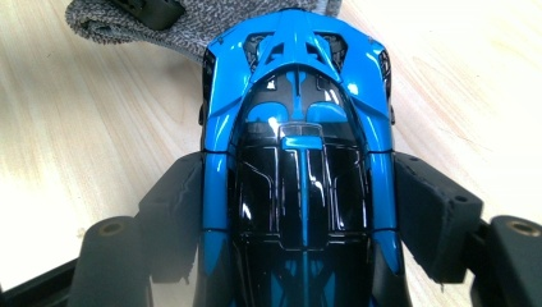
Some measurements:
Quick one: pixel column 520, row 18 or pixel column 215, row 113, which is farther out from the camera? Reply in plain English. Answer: Pixel column 520, row 18, by depth.
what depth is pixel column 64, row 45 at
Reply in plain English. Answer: 223 mm from the camera.
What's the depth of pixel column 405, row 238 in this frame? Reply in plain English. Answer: The camera is 79 mm from pixel column 405, row 238.
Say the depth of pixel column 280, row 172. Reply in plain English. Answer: It's about 78 mm away.
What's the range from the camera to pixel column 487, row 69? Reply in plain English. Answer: Its depth is about 218 mm.
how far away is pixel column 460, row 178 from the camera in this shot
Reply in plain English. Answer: The depth is 187 mm.
